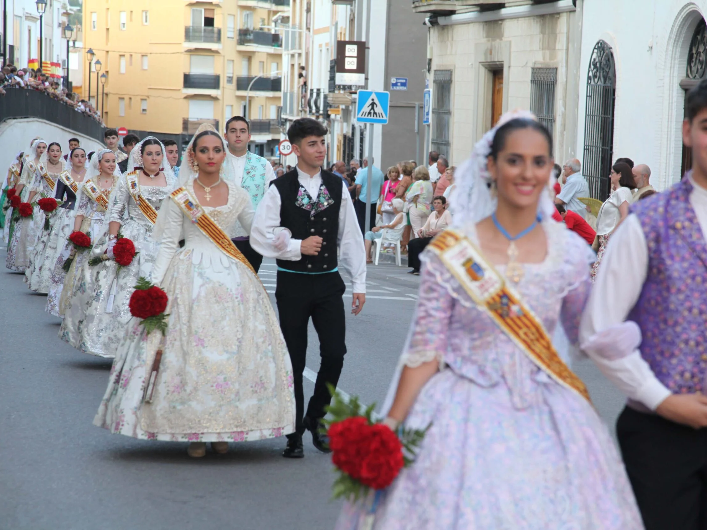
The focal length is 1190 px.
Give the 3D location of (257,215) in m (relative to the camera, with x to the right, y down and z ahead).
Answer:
(-0.56, -0.29, 6.93)

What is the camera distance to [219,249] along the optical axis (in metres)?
7.04

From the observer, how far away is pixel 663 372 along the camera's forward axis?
11.3 feet

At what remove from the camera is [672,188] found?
3585 mm

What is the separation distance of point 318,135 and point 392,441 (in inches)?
143

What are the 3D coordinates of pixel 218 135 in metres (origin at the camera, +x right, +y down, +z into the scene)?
(-0.82, -0.78, 7.20)

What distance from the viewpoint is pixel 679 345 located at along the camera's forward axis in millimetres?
3417

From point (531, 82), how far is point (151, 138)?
14649 millimetres

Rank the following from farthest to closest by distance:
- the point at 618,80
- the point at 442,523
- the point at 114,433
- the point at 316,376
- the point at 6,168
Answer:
the point at 6,168 > the point at 618,80 > the point at 316,376 > the point at 114,433 > the point at 442,523

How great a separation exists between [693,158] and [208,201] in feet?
13.2

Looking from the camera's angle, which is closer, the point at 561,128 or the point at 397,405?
the point at 397,405

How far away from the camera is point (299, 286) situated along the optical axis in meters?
6.87

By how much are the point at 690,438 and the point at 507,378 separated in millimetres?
559

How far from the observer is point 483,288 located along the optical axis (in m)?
3.63

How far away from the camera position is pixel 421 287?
3.74 m

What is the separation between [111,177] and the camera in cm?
1197

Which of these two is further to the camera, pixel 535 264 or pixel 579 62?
pixel 579 62

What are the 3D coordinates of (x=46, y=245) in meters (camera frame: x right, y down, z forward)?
(-3.87, -0.25, 15.05)

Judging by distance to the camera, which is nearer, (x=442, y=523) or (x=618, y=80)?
(x=442, y=523)

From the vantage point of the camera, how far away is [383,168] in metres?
37.4

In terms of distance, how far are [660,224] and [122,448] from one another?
454 cm

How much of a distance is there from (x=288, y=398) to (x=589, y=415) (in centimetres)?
343

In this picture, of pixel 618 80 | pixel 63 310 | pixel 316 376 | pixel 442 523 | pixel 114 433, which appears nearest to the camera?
pixel 442 523
